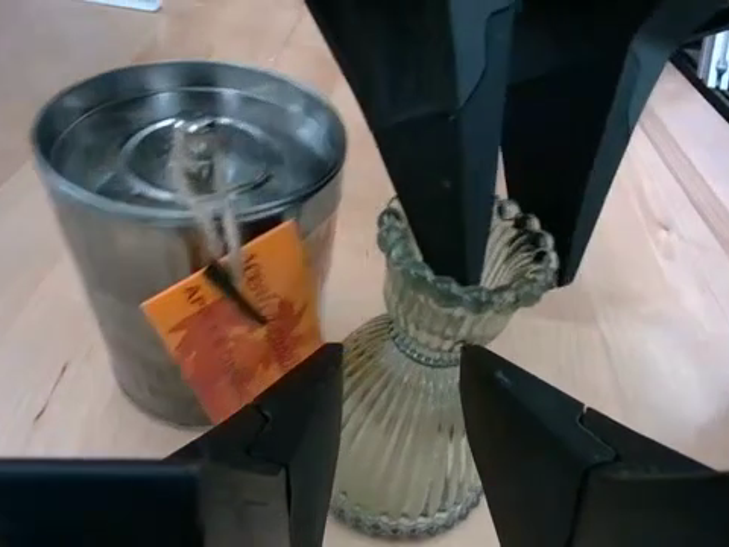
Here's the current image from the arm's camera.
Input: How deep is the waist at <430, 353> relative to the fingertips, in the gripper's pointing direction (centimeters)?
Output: About 1.2 centimeters, forward only.
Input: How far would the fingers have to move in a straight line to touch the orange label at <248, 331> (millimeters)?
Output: 34 millimeters from the fingertips.
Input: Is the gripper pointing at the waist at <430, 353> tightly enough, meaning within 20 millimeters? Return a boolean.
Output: True
